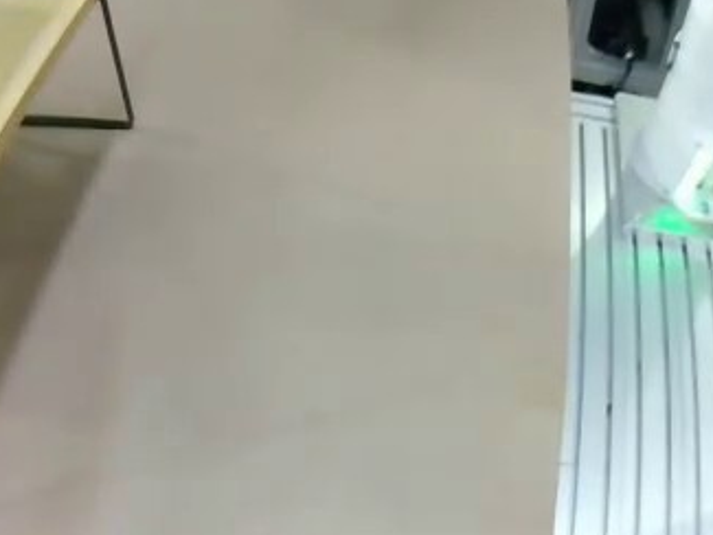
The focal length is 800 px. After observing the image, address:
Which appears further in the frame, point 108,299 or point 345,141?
point 345,141

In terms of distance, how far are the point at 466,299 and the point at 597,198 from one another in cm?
36.6

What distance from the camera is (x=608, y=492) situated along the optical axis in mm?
679

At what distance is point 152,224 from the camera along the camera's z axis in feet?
2.17

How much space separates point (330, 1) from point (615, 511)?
62.6cm

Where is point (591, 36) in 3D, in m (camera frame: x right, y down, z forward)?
(0.679, -0.670, 2.168)

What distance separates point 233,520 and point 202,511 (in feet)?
0.07

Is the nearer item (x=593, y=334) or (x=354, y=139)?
(x=354, y=139)

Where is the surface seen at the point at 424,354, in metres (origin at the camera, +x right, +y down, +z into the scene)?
(0.051, 0.064, 0.589)

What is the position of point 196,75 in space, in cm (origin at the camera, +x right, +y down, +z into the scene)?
(-16.1, -19.9, 79.2)

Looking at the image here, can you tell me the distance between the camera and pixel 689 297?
82.6 centimetres

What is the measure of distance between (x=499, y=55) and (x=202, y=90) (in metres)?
0.32

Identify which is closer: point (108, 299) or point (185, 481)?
point (185, 481)

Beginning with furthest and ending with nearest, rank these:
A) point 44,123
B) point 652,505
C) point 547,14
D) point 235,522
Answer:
point 547,14
point 44,123
point 652,505
point 235,522

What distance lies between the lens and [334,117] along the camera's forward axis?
754 mm

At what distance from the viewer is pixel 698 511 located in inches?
26.22

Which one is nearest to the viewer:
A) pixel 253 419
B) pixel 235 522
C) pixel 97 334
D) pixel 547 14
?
pixel 235 522

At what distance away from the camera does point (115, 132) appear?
0.74 metres

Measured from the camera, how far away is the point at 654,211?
888 millimetres

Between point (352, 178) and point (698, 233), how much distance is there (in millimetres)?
435

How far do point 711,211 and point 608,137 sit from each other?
0.18 meters

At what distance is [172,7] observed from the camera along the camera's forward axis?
87.7 centimetres

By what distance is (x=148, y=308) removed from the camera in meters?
0.61
